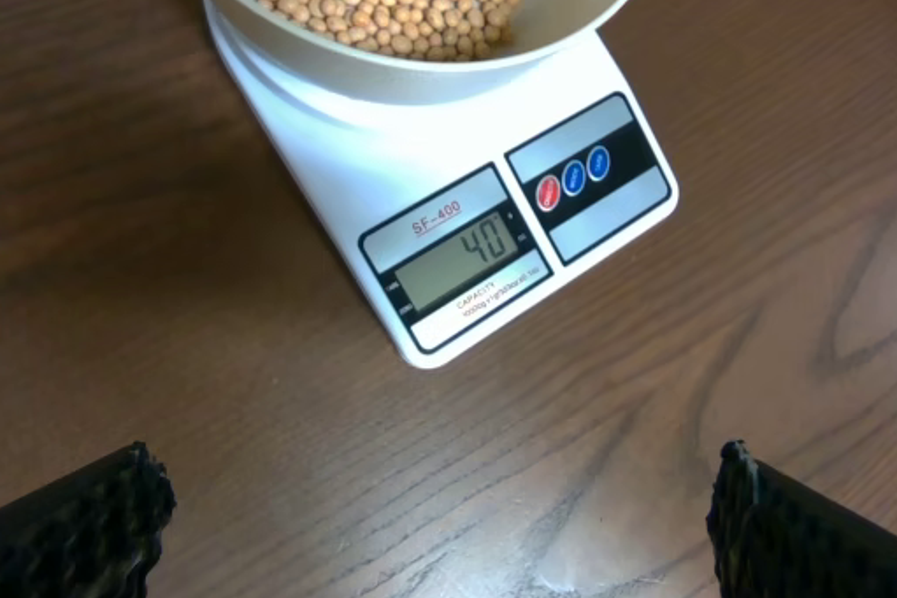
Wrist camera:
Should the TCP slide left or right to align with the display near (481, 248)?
right
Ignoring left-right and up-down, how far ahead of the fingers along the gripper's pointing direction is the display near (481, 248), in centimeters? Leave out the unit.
14.9
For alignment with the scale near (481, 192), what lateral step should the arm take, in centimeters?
right: 1.6
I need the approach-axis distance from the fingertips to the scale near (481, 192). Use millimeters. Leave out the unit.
160
